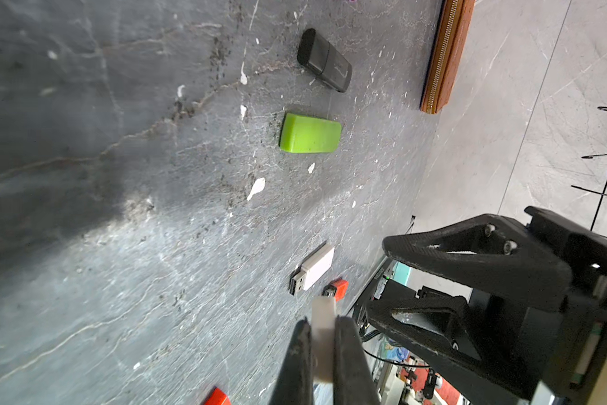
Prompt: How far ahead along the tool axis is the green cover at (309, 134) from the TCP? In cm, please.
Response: 8.8 centimetres

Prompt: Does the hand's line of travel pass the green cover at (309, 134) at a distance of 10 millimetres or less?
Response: No

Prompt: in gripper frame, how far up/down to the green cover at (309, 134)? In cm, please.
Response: 3.1 centimetres up

